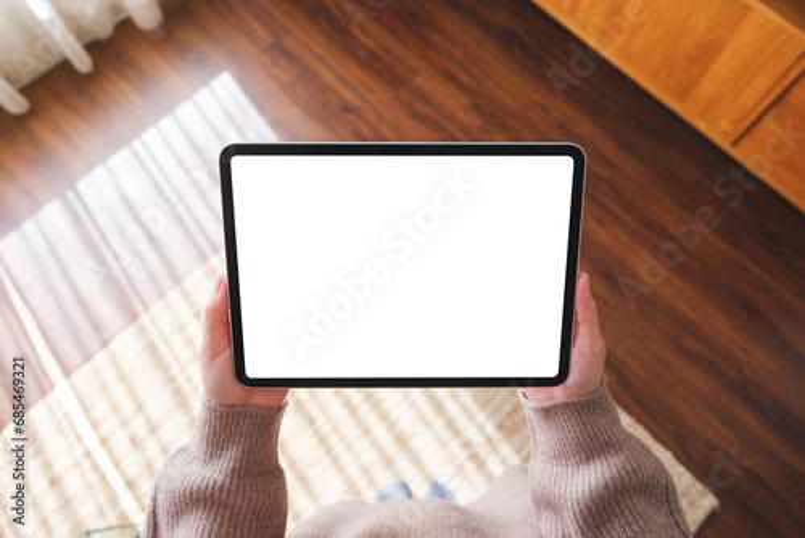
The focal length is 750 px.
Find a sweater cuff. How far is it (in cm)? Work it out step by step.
Pixel: (575, 426)
Endpoints: (530, 429), (622, 426)
Apparent size = √((622 − 530)² + (429 − 426)²) = 92 px
Physical size ≈ 7.0 cm
Distance from the camera = focal length × physical size / apparent size = 750 × 7.0 / 92 = 57.1 cm
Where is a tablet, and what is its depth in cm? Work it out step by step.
Pixel: (401, 263)
Endpoints: (227, 263), (575, 263)
Apparent size = 575 − 227 = 348 px
Physical size ≈ 25.6 cm
Distance from the camera = focal length × physical size / apparent size = 750 × 25.6 / 348 = 55.2 cm
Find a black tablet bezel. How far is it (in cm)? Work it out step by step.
Pixel: (404, 148)
Endpoints: (227, 261), (575, 261)
Apparent size = 575 − 227 = 348 px
Physical size ≈ 24.1 cm
Distance from the camera = focal length × physical size / apparent size = 750 × 24.1 / 348 = 51.9 cm
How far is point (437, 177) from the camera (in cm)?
53.7
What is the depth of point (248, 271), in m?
0.552
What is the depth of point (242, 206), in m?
0.540
